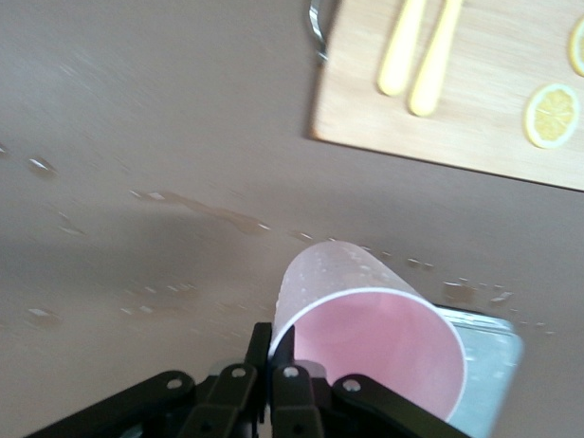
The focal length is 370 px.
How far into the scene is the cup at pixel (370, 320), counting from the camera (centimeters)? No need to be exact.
20 cm
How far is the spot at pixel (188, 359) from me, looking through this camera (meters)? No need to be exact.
0.33 m
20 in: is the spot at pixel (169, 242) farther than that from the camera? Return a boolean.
False
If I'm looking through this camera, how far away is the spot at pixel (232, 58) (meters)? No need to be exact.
0.29 m
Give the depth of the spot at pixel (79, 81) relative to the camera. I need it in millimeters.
273 mm
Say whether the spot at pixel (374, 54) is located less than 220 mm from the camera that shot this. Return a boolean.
False
